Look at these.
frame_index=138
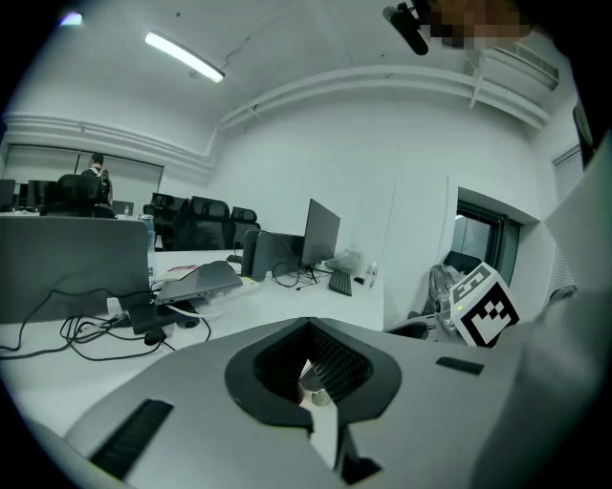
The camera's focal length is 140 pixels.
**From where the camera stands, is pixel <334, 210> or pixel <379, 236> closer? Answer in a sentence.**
Pixel <379, 236> sits closer.

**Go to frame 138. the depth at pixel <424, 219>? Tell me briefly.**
Approximately 1.08 meters.

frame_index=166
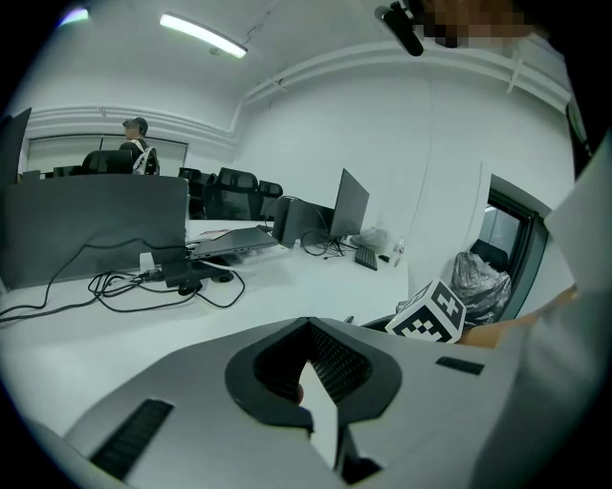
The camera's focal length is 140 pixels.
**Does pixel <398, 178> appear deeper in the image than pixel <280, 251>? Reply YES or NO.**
YES.

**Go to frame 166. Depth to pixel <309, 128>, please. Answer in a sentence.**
Pixel <309, 128> sits about 1.65 meters away.

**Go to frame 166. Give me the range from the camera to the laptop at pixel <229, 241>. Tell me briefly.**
Estimated at 0.45 meters.

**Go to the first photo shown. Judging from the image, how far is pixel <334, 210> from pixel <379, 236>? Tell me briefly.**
roughly 0.54 meters

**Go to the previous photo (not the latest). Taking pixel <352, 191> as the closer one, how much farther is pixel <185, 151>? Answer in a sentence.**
That's about 0.41 meters.

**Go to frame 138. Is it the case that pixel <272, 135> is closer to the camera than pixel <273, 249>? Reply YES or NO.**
NO.

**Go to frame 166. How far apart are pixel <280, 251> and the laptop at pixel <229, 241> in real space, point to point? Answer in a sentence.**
That's roughly 0.23 meters.

